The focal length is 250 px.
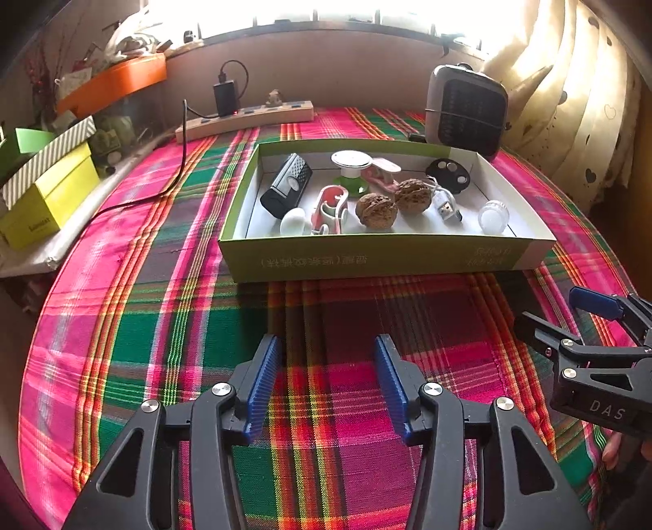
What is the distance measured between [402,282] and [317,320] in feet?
0.192

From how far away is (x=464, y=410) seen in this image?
0.067 metres

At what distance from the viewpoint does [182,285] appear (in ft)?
0.498

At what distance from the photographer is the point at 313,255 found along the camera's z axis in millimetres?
133

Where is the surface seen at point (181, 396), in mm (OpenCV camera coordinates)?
(-76, 63, 106)

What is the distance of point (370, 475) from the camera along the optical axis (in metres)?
0.085

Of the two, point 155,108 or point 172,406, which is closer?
point 172,406

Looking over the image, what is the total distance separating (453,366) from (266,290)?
117 mm

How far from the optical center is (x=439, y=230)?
183 mm

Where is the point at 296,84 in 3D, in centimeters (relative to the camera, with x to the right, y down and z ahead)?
(-6.6, -43.7, 44.4)

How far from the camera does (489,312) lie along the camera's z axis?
138 millimetres

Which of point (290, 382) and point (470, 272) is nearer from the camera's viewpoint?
point (290, 382)

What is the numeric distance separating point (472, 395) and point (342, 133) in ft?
1.164

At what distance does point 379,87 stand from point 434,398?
617 millimetres

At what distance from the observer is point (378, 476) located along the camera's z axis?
0.084 metres

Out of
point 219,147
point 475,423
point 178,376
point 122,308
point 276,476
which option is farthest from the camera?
point 219,147

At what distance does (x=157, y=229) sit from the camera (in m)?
0.191

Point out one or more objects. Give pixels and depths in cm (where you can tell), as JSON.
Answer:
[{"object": "power strip", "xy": [245, 118], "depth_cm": 35.2}, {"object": "USB cable", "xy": [446, 206]}, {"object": "clear cap", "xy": [494, 216]}, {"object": "black disc", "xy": [448, 174], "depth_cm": 20.9}, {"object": "black grater-like gadget", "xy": [287, 186], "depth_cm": 17.9}, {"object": "pink clip", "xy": [330, 208], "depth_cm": 17.1}]
